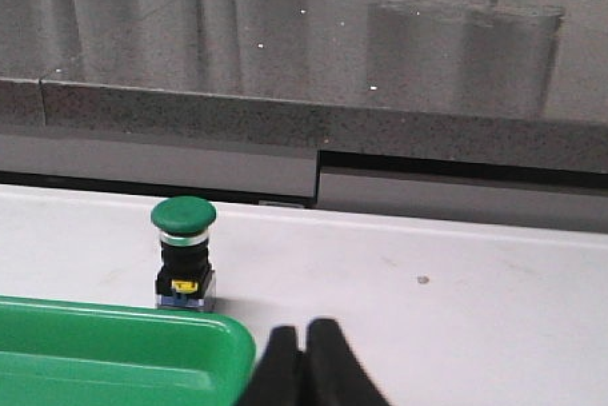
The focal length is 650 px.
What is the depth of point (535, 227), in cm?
55.1
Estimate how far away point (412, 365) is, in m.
0.390
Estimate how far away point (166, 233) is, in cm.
37.9
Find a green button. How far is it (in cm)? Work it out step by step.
Pixel: (179, 215)
Edges: (151, 215), (215, 215)
Size in pixels = 215 − 151 = 64 px
Physical size ≈ 3.7 cm
Depth = focal length × physical size ÷ size in pixels = 650 × 3.7 ÷ 64 = 37.6 cm
